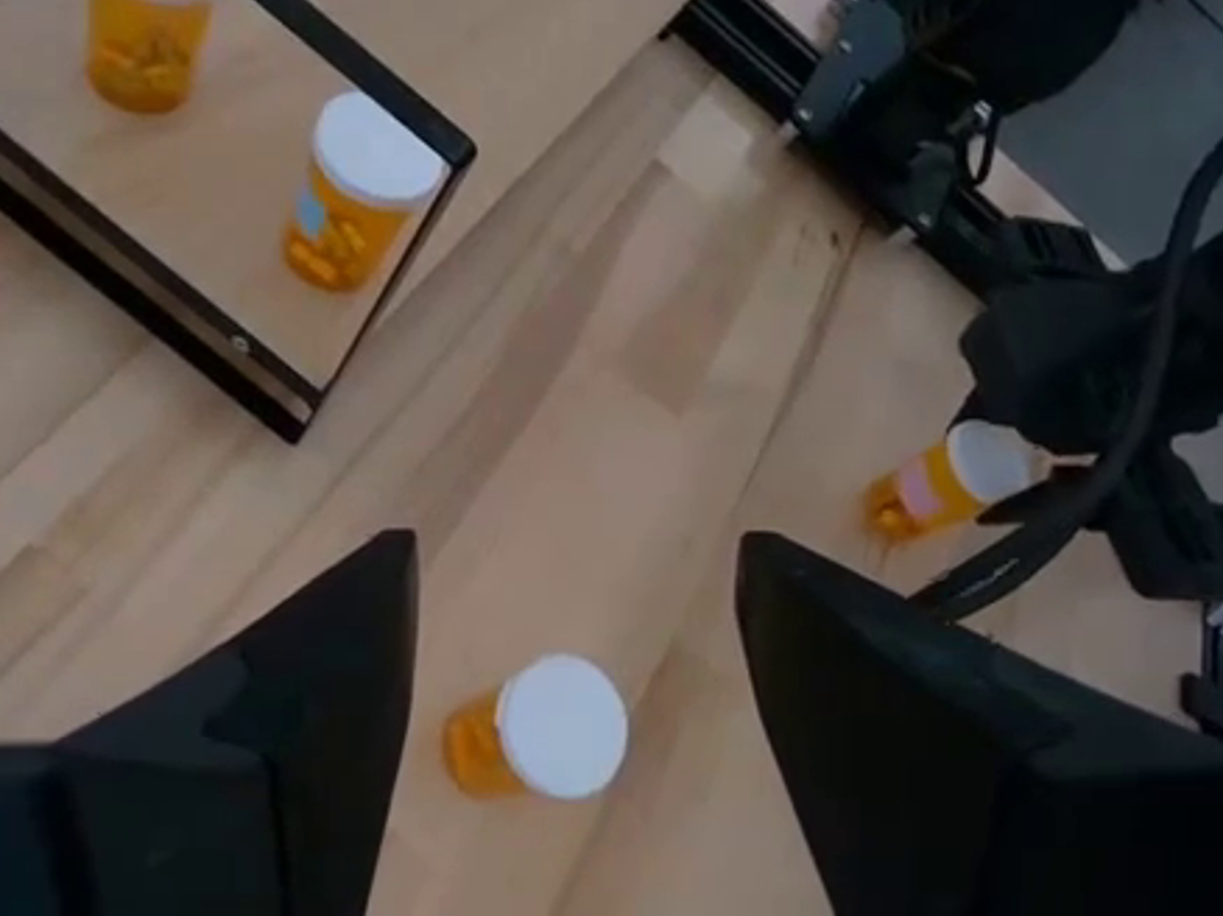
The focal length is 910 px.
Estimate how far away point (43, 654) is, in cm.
29.9
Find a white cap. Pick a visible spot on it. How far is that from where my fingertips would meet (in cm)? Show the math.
Where the fingertips would meet: pixel (592, 581), depth ≈ 11.0 cm
White cap: pixel (562, 710), depth ≈ 29.9 cm
Ahead = object depth − fingertip depth = 29.9 − 11.0 = 18.9 cm
Right of the fingertips ≈ 0.8 cm
Down from the fingertips ≈ 7.6 cm
Total distance = √(ahead² + right² + down²) = √(18.9² + 0.8² + 7.6²) = 20.4 cm
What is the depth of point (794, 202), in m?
0.587
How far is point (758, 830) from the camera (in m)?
0.388
